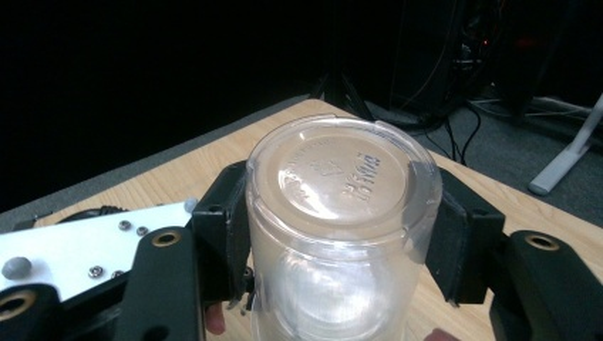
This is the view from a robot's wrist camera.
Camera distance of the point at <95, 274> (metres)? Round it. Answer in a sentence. Measured from the camera, the point at <95, 274> is 0.10 metres away.
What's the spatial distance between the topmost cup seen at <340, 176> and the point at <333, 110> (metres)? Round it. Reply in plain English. Straight-line distance, the topmost cup seen at <340, 176> to the point at <333, 110>: 0.53 metres.
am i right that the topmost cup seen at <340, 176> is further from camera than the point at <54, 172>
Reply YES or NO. NO
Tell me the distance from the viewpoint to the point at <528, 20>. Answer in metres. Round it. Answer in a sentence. The estimated depth of the point at <528, 20> from the camera is 1.44 metres.
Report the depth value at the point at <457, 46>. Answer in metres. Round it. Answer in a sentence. The z-distance from the camera to the point at <457, 46> is 1.39 metres.
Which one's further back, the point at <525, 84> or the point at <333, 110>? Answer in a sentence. Of the two, the point at <525, 84> and the point at <333, 110>, the farther is the point at <525, 84>.
